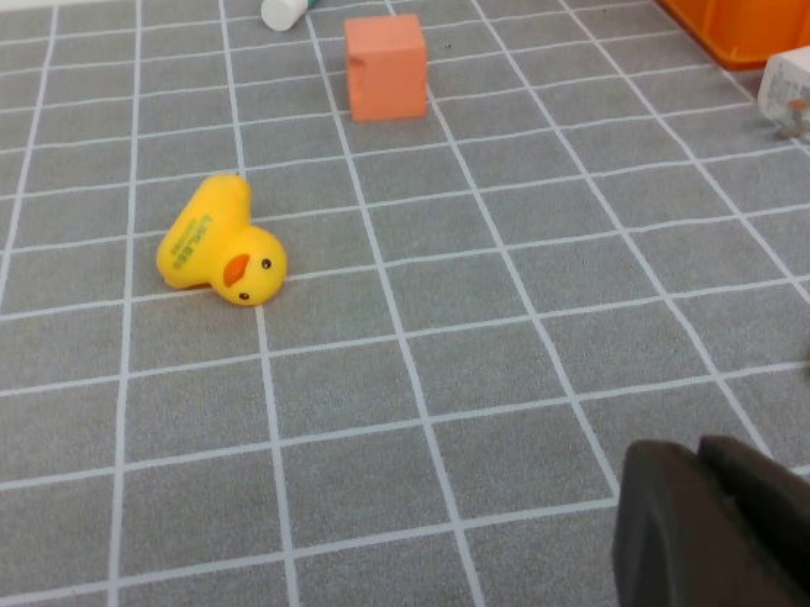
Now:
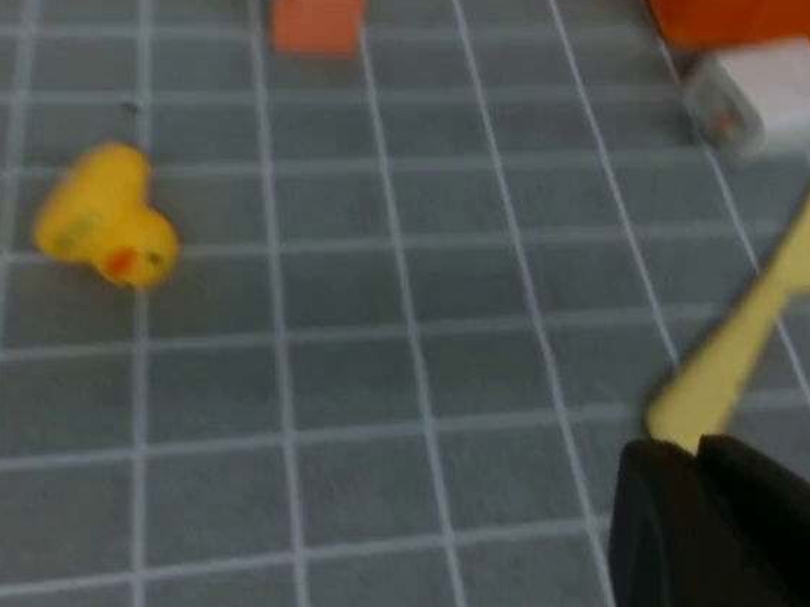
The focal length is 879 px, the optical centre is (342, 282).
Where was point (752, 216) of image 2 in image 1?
out of view
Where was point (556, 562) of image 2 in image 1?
hidden
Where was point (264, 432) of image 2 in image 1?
[400, 419]
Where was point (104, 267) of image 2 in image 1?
[221, 280]
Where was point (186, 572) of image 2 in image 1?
[338, 547]
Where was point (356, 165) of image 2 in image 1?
[450, 195]
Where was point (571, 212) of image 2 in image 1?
[672, 205]
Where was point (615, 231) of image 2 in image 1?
[723, 215]
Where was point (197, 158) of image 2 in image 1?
[298, 207]
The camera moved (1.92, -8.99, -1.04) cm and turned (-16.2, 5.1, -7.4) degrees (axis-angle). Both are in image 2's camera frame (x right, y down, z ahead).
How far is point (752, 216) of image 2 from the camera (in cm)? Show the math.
Same point in image 1: out of view, so can't triangulate
Estimated depth ≈ 37.9 cm
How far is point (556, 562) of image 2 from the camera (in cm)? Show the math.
Same point in image 1: hidden, so can't triangulate
Estimated depth ≈ 29.1 cm
